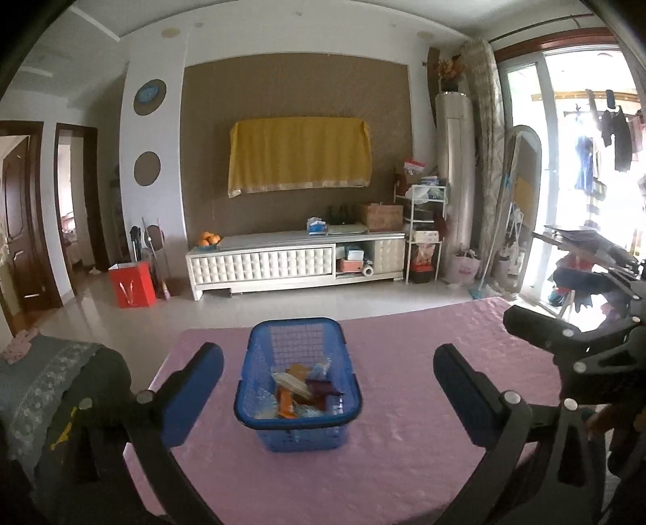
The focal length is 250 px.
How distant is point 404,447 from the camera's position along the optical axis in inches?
13.11

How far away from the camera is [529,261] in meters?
1.54

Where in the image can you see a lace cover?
(53,388)

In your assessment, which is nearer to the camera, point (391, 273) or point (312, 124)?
point (312, 124)

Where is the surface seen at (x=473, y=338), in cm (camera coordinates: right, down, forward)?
(42.8, 19.6, 61.0)

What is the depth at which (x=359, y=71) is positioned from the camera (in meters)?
1.68

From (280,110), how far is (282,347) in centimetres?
193.1

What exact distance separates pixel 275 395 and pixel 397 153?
2.16 metres

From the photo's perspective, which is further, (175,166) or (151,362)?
(175,166)

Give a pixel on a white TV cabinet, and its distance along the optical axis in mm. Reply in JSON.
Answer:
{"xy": [295, 263], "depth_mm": 1843}

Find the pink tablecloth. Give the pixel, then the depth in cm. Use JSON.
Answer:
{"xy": [404, 404], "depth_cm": 43.2}

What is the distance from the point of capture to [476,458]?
0.28 metres

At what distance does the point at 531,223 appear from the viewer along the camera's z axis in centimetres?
147.9

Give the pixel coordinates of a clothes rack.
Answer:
(586, 259)

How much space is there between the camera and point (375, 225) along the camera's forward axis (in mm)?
1914

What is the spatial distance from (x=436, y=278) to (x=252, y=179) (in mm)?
1777

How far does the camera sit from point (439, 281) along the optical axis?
2054 millimetres

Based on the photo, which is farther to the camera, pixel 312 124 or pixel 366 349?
pixel 312 124

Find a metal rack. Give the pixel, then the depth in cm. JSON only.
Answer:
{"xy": [407, 259], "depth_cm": 197.4}

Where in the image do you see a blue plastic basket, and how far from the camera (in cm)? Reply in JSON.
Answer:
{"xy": [297, 428], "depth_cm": 27.0}

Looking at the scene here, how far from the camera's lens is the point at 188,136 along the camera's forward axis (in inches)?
64.67

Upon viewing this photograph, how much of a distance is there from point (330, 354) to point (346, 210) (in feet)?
5.64

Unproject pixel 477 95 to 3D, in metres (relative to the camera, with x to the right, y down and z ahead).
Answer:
(1.386, -1.612, 1.518)
